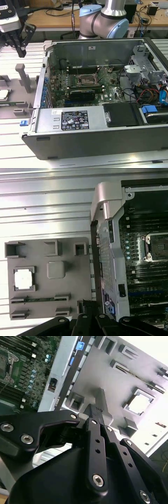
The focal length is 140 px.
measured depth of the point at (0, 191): 14.9 in
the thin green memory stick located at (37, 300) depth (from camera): 13.9 in
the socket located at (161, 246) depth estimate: 14.3 in
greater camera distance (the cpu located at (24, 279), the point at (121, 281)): the cpu located at (24, 279)
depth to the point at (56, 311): 13.4 in
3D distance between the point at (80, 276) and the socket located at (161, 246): 8.9 in
